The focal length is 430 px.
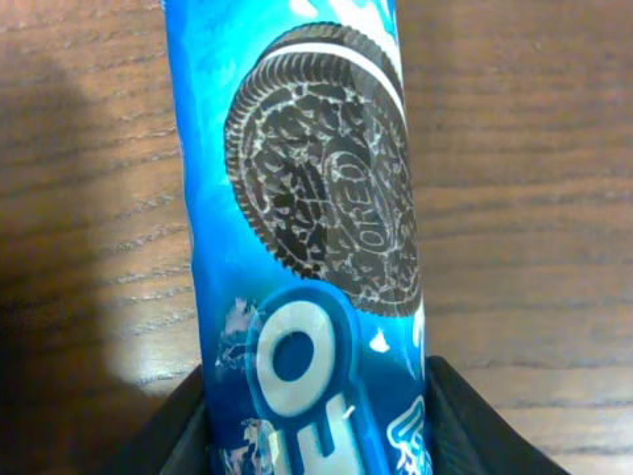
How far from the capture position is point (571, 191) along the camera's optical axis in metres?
0.106

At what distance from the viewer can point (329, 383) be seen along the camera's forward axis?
0.213 ft

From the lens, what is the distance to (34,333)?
105 mm

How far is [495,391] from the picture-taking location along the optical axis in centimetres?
10.6

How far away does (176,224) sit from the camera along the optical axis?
0.105 metres

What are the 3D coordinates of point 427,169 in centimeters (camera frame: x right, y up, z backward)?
(2.7, 1.7, -10.5)

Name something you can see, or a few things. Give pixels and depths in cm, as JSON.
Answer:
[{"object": "Oreo packet", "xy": [293, 198], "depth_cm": 6.5}]

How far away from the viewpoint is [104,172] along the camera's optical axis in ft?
0.344

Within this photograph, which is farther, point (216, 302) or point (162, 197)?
point (162, 197)

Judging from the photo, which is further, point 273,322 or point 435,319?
point 435,319

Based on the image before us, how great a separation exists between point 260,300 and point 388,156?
30mm

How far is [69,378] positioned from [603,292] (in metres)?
0.135

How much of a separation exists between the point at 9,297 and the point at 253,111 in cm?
8.5

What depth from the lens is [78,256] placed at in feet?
0.345

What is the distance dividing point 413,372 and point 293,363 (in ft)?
0.066

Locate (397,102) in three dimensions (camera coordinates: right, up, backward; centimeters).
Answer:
(1.4, 2.2, -7.1)

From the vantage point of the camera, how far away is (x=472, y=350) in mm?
106
